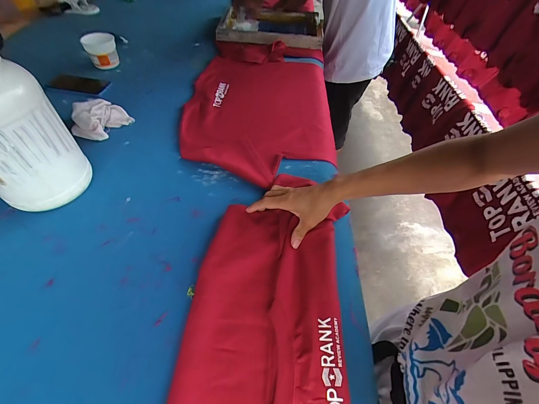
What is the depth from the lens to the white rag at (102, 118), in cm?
66.1
